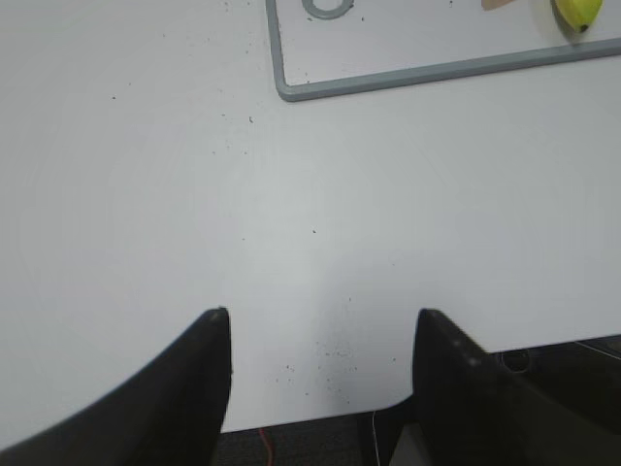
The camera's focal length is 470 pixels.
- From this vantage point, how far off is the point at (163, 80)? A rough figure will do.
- 36 cm
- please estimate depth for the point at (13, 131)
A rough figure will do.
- 36 cm
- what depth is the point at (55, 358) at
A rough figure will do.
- 33 cm
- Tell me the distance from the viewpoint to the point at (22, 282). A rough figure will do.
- 34 cm
